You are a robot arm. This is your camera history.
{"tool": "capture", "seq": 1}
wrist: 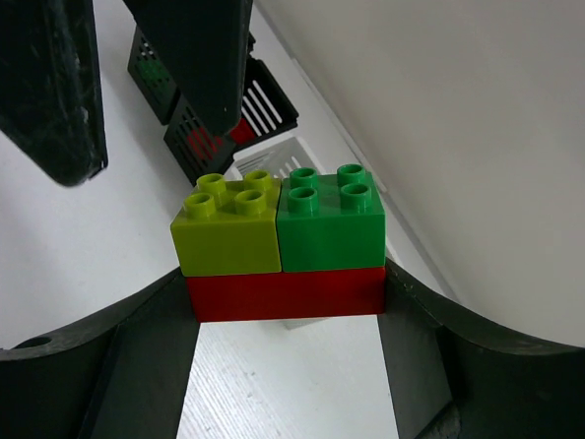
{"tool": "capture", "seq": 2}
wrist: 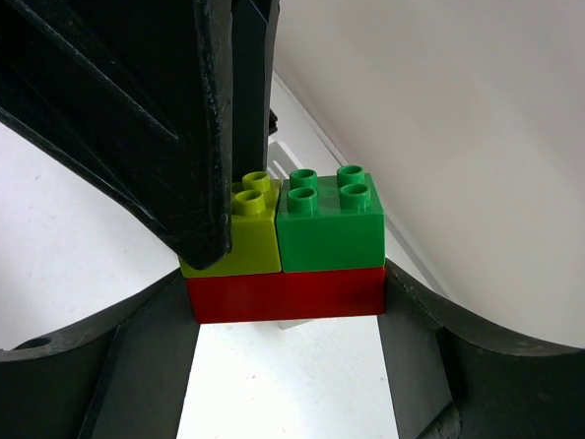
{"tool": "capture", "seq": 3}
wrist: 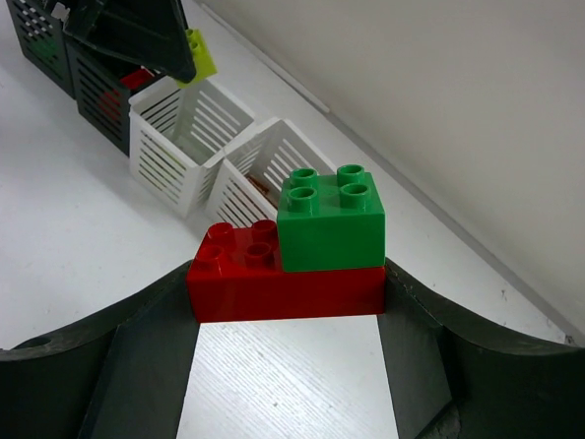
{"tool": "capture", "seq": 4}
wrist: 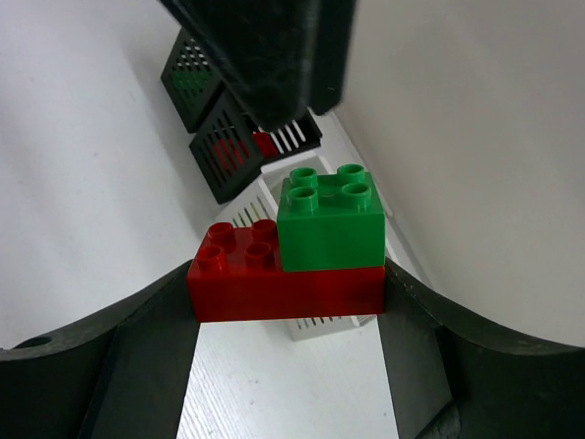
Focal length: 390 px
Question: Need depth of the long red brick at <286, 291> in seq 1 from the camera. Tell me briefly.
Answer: Close to 4.9 inches.

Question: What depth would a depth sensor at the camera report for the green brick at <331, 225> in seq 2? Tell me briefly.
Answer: Depth: 4.5 inches.

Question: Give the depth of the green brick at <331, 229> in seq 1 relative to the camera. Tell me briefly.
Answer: 4.5 inches or so.

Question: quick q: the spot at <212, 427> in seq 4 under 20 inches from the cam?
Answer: yes

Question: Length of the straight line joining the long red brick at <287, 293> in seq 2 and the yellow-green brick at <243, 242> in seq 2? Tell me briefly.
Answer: About 0.9 inches.

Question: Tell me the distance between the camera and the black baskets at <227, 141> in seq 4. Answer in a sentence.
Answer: It's about 14.5 inches away.

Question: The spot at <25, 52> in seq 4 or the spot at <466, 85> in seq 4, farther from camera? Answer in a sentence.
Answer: It would be the spot at <466, 85> in seq 4.

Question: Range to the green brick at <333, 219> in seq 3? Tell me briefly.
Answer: 4.4 inches.

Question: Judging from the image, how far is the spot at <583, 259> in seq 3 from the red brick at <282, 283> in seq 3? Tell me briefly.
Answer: roughly 20.4 inches

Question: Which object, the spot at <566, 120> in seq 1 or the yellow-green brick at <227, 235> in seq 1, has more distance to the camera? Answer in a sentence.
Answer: The spot at <566, 120> in seq 1, it's more distant.

